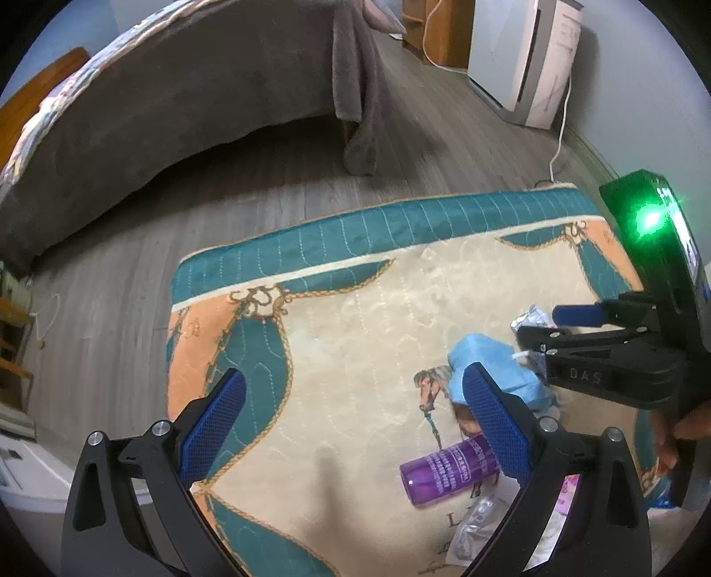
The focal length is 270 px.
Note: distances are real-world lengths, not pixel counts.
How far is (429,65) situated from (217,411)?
1.615 metres

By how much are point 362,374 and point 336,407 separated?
0.031 m

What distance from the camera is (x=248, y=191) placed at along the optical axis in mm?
615

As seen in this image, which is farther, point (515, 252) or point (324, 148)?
point (324, 148)

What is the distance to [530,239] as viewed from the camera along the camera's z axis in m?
0.225

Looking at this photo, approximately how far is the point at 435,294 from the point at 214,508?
255mm

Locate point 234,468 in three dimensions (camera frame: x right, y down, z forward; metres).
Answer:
(-0.092, 0.133, 0.161)

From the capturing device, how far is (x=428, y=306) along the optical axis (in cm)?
21.0

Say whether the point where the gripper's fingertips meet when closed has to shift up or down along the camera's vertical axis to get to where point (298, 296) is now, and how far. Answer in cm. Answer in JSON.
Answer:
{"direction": "up", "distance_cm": 3.2}

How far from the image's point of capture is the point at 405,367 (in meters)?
0.194

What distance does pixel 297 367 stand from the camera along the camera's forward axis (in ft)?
0.645

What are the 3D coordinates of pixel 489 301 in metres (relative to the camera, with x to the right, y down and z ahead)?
(0.110, 0.007, 0.208)

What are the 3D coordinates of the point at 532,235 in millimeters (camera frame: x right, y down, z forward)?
(174, -57, 226)

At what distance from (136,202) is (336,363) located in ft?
3.077

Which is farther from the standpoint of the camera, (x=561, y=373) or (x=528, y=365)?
(x=528, y=365)

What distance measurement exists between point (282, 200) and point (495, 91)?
88.5 centimetres

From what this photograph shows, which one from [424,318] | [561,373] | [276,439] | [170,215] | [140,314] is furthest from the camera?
[170,215]

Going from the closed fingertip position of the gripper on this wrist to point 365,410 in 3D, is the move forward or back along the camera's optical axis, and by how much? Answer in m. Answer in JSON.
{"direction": "forward", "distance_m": 0.051}

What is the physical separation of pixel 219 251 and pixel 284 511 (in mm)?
233

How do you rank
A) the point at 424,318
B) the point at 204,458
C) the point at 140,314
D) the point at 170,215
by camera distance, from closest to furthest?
the point at 204,458 → the point at 424,318 → the point at 140,314 → the point at 170,215

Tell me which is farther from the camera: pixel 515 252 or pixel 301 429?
pixel 515 252

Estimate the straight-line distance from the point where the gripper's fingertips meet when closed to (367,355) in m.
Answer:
0.069

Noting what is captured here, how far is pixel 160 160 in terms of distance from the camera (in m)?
0.508

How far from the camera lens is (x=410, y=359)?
19.5 centimetres

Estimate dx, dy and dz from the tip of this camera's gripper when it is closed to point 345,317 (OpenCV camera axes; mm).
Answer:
(-8, -16, 79)

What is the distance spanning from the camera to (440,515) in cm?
14.1

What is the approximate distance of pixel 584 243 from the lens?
21.9 centimetres
